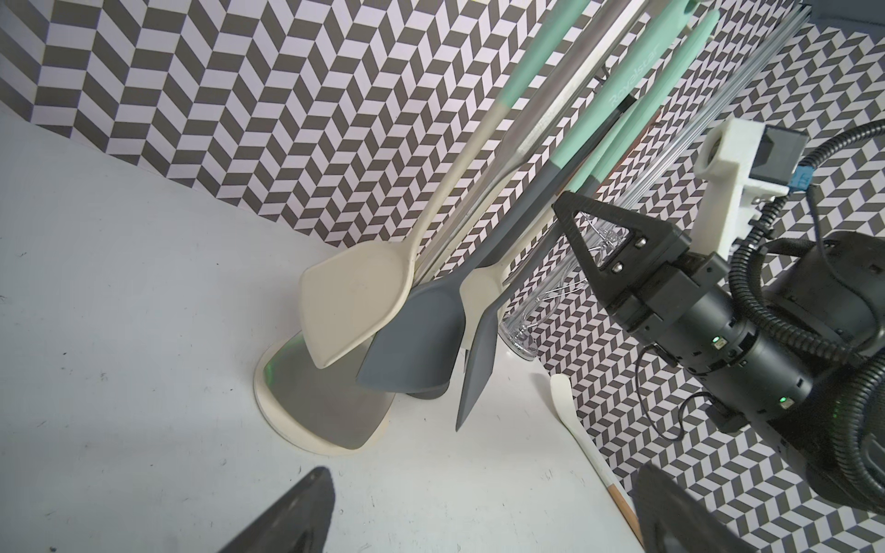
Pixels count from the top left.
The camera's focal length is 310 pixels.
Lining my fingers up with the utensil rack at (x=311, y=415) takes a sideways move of 13.7 cm to the left.
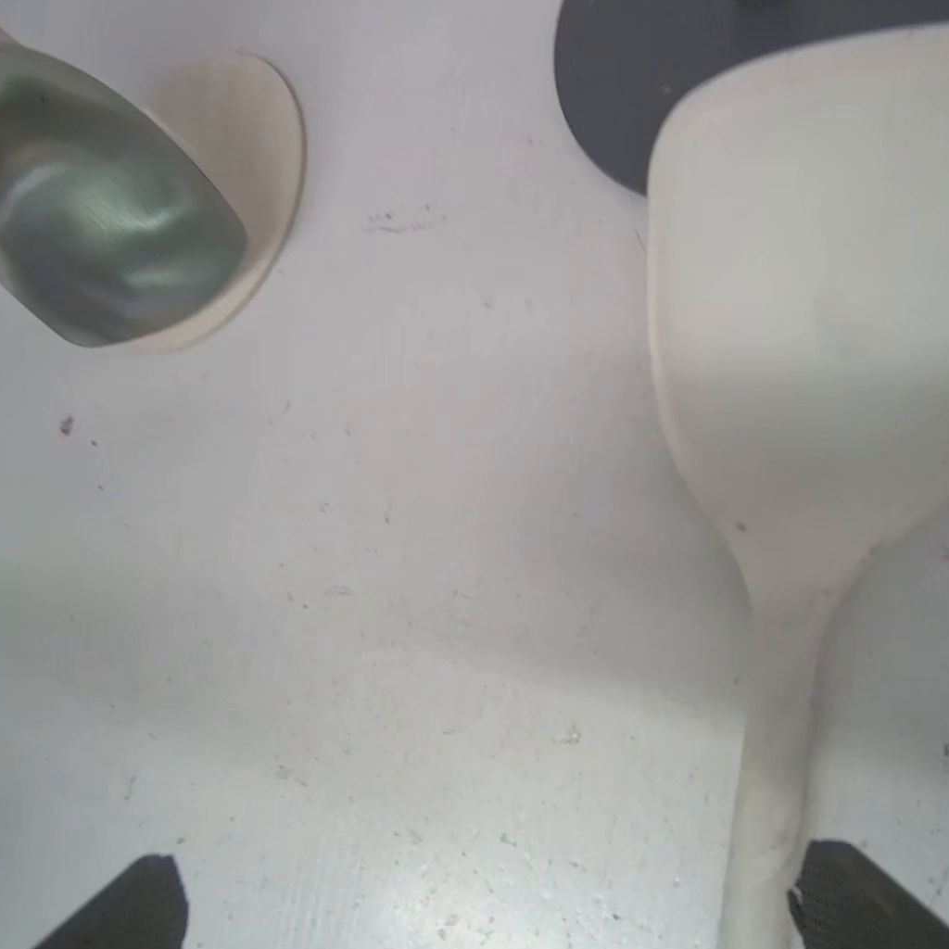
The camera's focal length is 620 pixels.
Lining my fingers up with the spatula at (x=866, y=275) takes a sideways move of 10.5 cm to the right.
